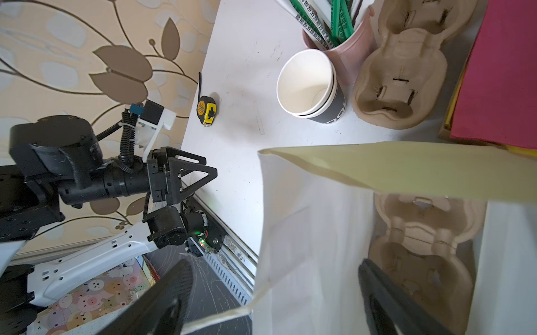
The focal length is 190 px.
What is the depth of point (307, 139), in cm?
39.8
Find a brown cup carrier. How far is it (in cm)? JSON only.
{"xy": [401, 76], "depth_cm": 28.7}
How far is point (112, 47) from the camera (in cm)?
51.5
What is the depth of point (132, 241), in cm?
41.1
